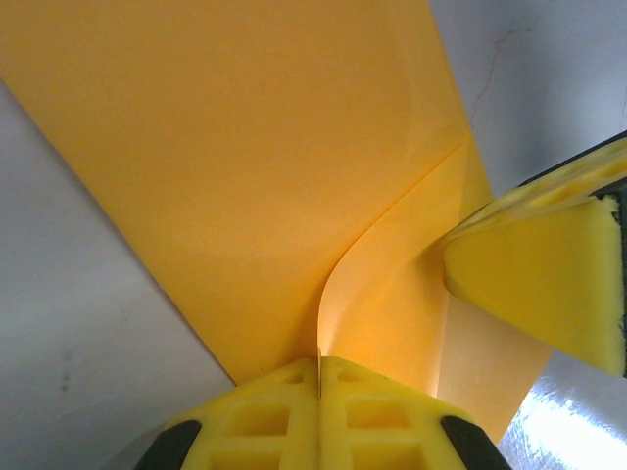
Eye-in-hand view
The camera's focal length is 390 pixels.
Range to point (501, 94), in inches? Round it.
5 in
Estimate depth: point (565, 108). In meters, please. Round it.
0.15 m
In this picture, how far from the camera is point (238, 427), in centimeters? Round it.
7 cm
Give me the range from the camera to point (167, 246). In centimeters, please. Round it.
7 cm
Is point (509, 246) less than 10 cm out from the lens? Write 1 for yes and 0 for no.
1
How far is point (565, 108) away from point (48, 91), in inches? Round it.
7 in
